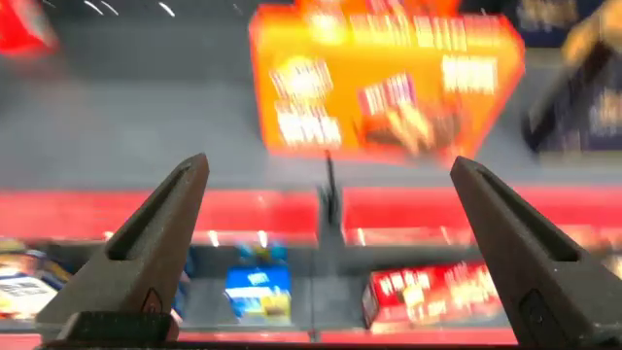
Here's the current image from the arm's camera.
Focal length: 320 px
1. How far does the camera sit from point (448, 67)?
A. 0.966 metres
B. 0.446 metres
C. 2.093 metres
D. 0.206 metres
D
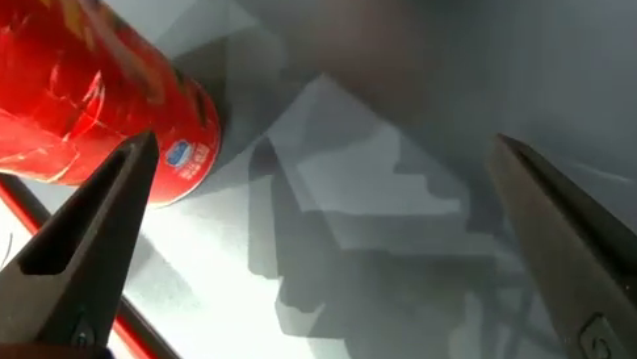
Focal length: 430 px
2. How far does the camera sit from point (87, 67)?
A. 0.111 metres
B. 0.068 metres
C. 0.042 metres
A
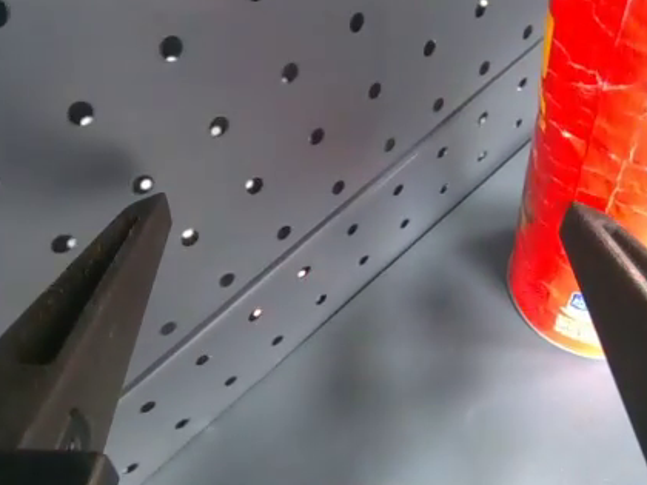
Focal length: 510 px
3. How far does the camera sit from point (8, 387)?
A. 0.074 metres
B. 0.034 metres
A
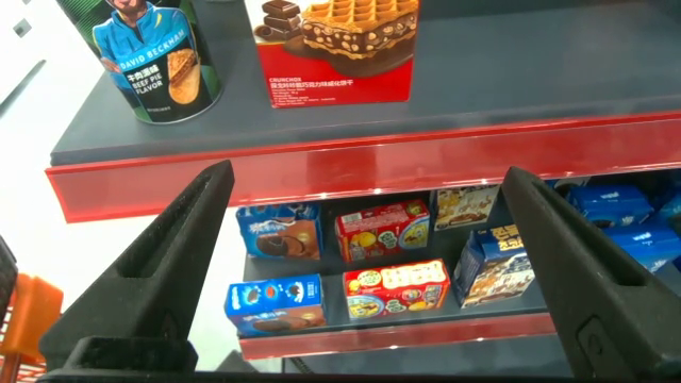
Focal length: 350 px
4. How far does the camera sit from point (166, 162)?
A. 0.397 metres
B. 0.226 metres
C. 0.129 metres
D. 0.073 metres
B
